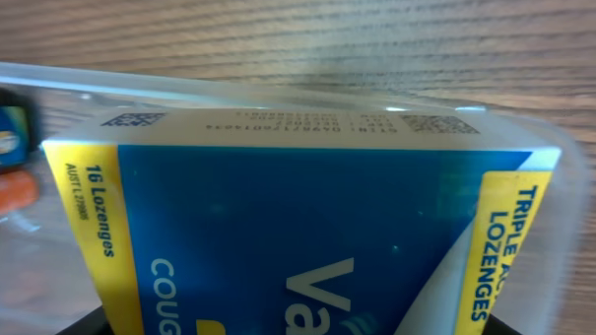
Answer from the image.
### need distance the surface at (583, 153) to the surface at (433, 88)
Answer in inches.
The actual distance between the surface at (583, 153) and the surface at (433, 88) is close to 3.5 inches.

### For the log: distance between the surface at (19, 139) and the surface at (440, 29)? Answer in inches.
The vector from the surface at (19, 139) to the surface at (440, 29) has a length of 10.7 inches.

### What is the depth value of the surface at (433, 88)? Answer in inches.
The surface at (433, 88) sits 7.1 inches from the camera.

